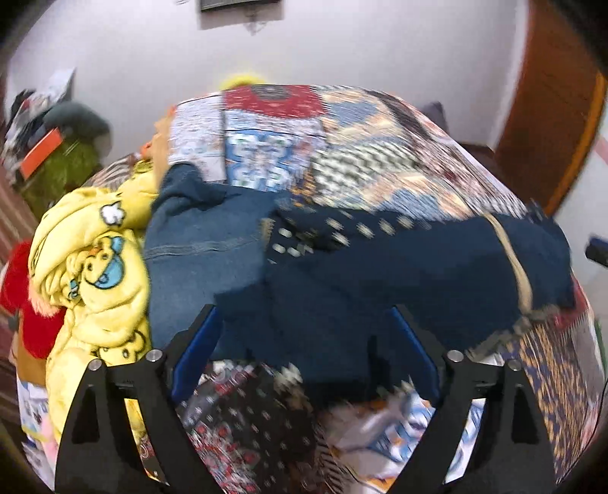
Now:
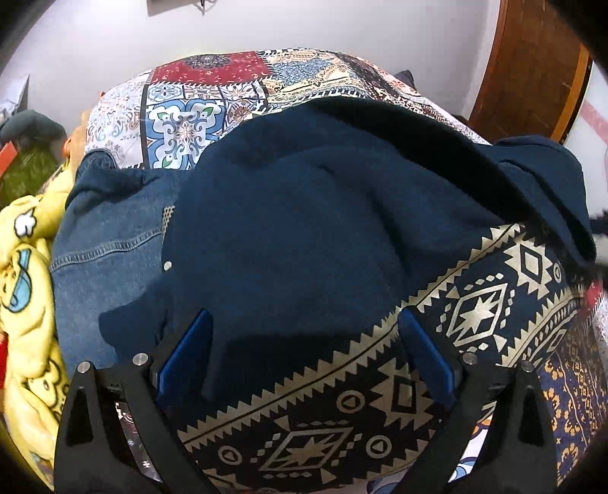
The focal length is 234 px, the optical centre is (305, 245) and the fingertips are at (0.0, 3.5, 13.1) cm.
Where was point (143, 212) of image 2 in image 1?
[231, 221]
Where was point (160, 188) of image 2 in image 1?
[242, 203]
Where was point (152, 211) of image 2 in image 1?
[239, 221]
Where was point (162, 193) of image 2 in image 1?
[245, 207]
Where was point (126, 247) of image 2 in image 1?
[221, 248]
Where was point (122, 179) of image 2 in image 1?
[210, 191]
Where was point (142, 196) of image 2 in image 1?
[227, 207]
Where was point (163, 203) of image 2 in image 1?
[248, 216]
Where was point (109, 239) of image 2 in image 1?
[204, 240]
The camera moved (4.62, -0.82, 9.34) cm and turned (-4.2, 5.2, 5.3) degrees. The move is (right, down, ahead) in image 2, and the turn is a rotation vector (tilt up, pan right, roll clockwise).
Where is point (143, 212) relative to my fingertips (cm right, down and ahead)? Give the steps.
Same point in image 1: (231, 221)
Lens distortion: too large to triangulate
Depth by eye ≈ 22.1 cm
Right of the camera ≈ -18.7 cm
Down from the camera ≈ -3.8 cm
Offset = (right, down, depth) - fingertips = (-18.7, -3.8, 22.1) - (0.0, 3.5, 13.1) = (-18.7, -7.3, 9.0) cm
Is that point where the fingertips would close? no
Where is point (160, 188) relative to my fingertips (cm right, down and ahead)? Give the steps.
Same point in image 1: (242, 203)
Lens distortion: too large to triangulate
Depth by eye ≈ 25.0 cm
Right of the camera ≈ -18.4 cm
Down from the camera ≈ -7.3 cm
Offset = (right, down, depth) - fingertips = (-18.4, -7.3, 25.0) - (0.0, 3.5, 13.1) = (-18.4, -10.8, 11.9) cm
Is that point where the fingertips would close? no
